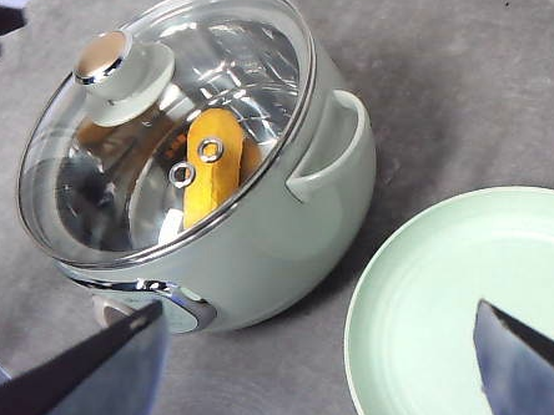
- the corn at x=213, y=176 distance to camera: 0.422 meters
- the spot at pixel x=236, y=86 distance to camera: 0.491 meters
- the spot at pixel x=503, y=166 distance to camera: 0.416 meters
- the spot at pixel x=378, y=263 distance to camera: 0.399 meters
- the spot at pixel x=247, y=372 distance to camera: 0.434 meters
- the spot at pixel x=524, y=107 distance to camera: 0.432 meters
